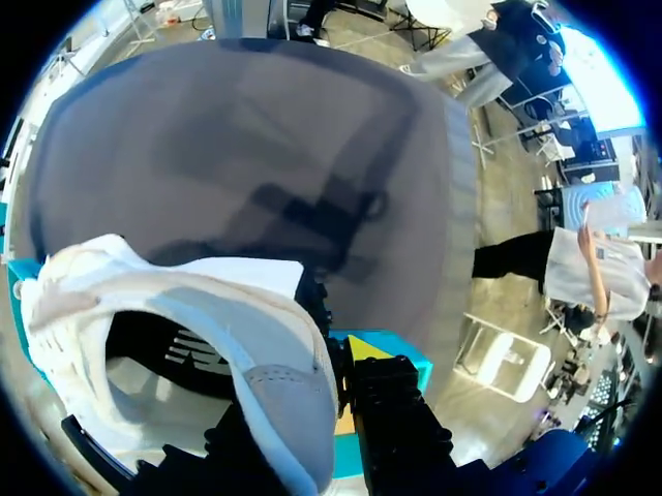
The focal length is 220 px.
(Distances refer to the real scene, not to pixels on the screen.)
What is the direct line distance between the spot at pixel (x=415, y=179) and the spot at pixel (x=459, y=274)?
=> 25.1 cm
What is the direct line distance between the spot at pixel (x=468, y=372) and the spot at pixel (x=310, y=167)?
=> 175.3 cm
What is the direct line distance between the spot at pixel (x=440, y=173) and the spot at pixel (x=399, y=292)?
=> 29.1 cm
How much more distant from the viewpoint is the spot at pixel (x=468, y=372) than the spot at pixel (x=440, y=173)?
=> 79.8 cm
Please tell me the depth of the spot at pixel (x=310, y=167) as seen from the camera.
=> 36.6 cm
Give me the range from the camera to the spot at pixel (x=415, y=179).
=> 42.0 cm
